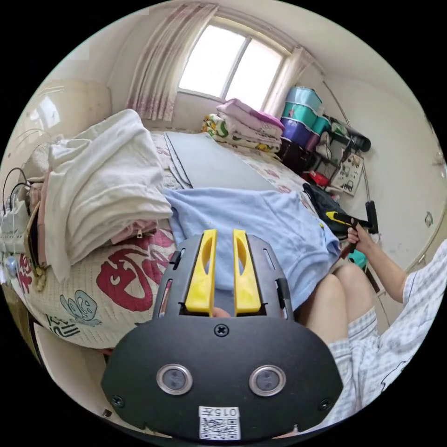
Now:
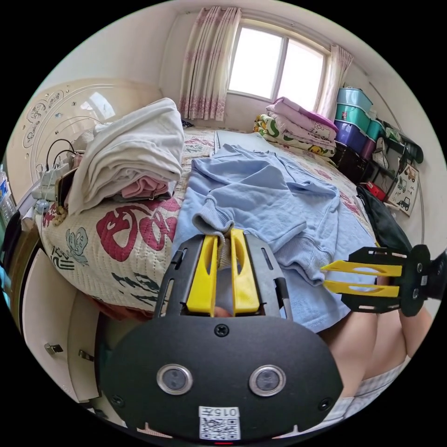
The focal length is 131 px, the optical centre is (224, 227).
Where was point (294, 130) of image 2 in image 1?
[242, 130]
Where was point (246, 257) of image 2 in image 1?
moved
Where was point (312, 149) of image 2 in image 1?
[258, 147]
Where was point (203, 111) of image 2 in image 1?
[151, 111]
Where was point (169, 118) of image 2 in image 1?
[143, 142]
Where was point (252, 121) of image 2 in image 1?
[200, 120]
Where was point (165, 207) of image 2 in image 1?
[158, 243]
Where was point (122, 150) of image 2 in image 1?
[116, 201]
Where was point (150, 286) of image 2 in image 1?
hidden
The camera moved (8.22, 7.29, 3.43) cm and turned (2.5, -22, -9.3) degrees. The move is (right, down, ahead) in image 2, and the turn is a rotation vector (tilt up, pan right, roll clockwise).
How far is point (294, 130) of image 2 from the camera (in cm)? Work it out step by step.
In image 1: (242, 130)
Lens distortion: too large to triangulate
Depth ≈ 100.2 cm
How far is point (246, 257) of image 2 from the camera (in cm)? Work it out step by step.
In image 1: it moved, so can't triangulate
Depth ≈ 9.1 cm
